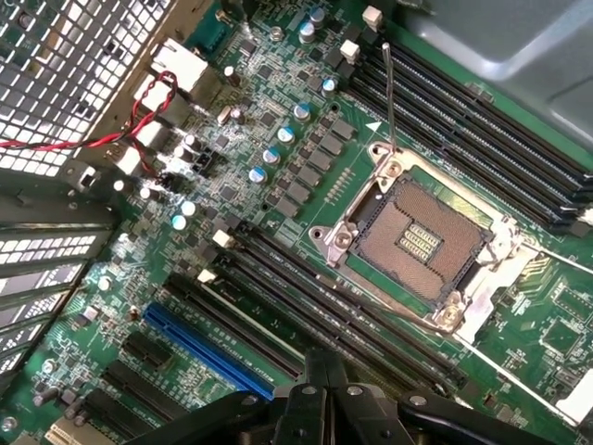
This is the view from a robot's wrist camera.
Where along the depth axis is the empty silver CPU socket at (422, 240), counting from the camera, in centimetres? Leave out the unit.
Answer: 19.9
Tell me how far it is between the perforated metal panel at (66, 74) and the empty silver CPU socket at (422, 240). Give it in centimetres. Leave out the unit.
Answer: 18.2
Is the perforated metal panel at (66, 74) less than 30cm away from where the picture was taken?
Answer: Yep
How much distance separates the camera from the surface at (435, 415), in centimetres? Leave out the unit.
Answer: 9.3
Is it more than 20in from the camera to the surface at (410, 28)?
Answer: Nope
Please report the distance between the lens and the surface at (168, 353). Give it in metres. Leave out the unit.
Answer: 0.206
